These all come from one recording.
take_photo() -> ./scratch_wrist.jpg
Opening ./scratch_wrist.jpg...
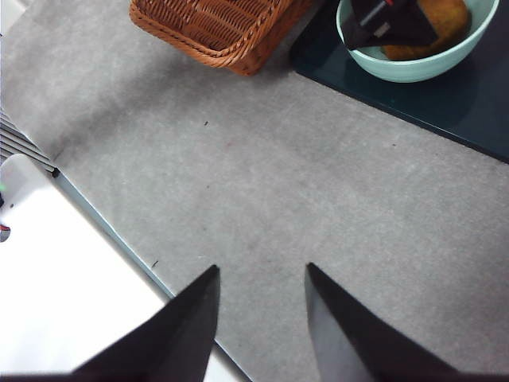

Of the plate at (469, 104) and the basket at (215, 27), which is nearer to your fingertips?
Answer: The plate
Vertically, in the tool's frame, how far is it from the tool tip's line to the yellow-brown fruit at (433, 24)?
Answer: Up by 9.1 cm
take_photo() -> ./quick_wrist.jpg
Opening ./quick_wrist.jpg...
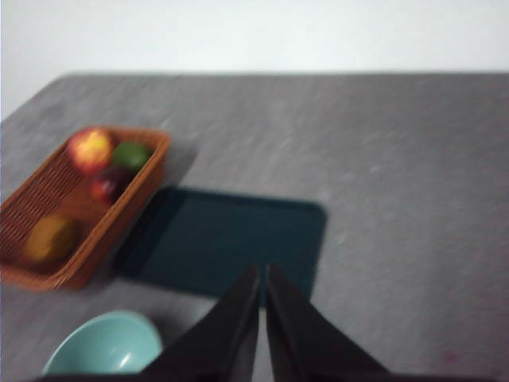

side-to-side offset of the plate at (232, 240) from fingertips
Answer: Left by 3.9 cm
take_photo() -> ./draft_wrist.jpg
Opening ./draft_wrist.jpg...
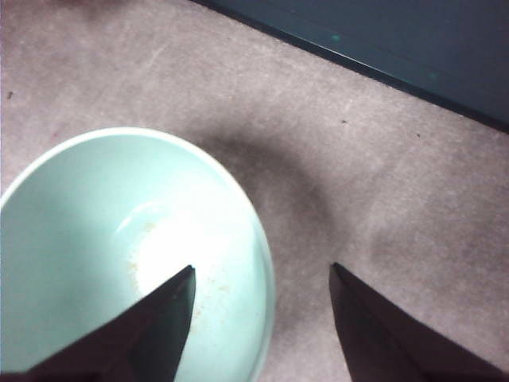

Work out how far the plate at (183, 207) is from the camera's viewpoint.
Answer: 17.4 cm
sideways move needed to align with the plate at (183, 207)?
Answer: Left by 3.8 cm
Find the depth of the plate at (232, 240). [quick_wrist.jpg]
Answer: 48.1 cm
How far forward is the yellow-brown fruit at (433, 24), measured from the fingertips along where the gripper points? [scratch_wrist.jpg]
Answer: 20.4 cm
